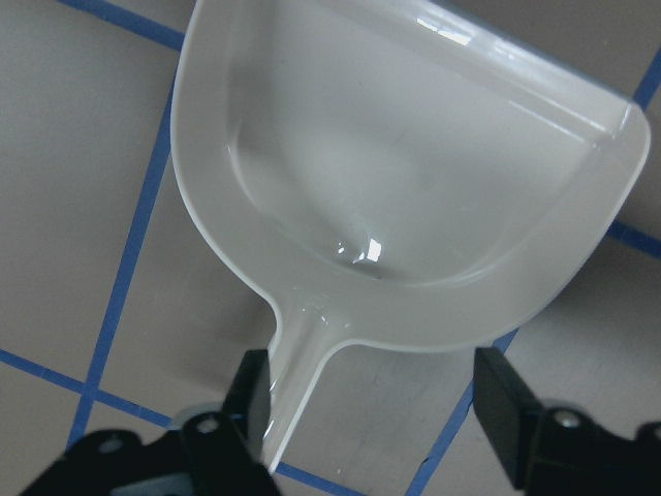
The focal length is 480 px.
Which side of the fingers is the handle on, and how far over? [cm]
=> 3.3 left
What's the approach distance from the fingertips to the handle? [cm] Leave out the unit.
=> 7.7
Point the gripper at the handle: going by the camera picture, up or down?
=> down
